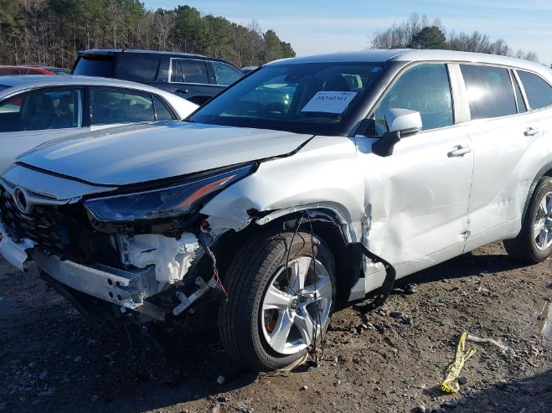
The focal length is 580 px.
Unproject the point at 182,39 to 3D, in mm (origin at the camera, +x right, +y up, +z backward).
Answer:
(-8453, 15050, -53110)

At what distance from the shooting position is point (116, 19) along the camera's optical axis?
4822 centimetres

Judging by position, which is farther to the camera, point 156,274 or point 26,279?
point 26,279

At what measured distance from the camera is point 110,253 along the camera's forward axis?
3.02m

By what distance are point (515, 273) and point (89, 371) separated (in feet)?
12.6

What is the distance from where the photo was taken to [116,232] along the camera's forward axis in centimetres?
286

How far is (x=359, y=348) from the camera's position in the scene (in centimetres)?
380

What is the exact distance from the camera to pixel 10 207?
359cm

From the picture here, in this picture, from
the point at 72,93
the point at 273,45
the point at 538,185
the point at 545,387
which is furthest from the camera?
the point at 273,45

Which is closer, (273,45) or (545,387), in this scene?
(545,387)

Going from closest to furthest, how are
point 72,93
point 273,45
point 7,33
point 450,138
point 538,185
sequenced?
point 450,138 < point 538,185 < point 72,93 < point 7,33 < point 273,45

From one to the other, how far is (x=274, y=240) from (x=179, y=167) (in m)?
0.64

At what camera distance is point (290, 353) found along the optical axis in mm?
3377

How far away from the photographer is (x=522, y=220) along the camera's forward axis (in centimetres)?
511

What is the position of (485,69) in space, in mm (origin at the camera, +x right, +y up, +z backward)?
(1765, 1158, -4852)

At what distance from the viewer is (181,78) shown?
11.5 meters

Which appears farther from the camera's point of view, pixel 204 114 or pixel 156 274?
pixel 204 114

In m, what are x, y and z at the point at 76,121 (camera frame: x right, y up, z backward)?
(-2.14, 0.92, -6.34)

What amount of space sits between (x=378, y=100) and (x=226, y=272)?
1.58 m

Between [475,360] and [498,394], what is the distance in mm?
398

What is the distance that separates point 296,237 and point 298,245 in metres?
0.04

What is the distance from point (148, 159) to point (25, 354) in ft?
5.05

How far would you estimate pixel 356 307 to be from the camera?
3.92 meters
